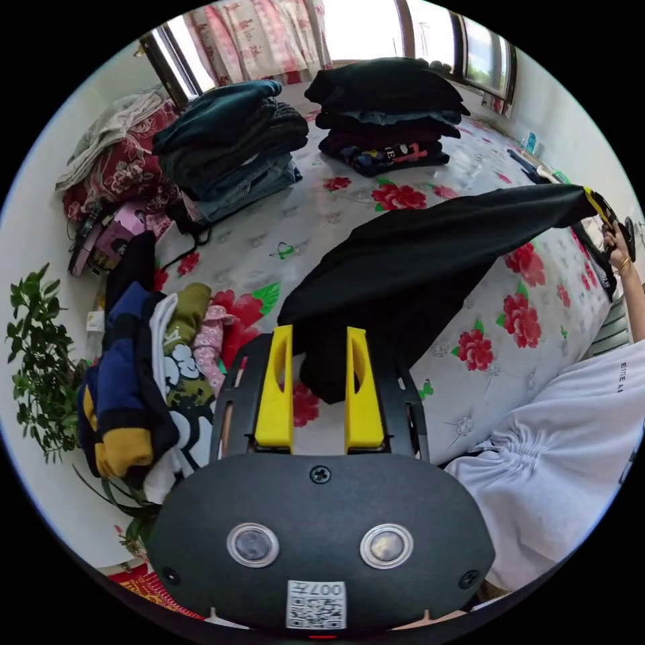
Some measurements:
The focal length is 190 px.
Q: camera to pixel column 435, row 187 distance pls
Give it in centimetres. Format: JSON
A: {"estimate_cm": 43}
Q: From this vantage point, how far off is pixel column 274, row 283 in centimetres? Format: JSON
A: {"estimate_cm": 39}
Q: I'd like the distance from the camera to the flowered bed cover seen at column 323, row 221. Give it in centimetres. Format: JSON
A: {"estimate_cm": 43}
Q: If you measured straight from the flowered bed cover seen at column 323, row 221 to pixel column 435, row 187 with a ruler, what would you get in centimetres? Format: JSON
A: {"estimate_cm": 39}
Q: Find the depth of pixel column 331, row 226. Give it in centimetres. Format: JSON
A: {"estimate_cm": 42}
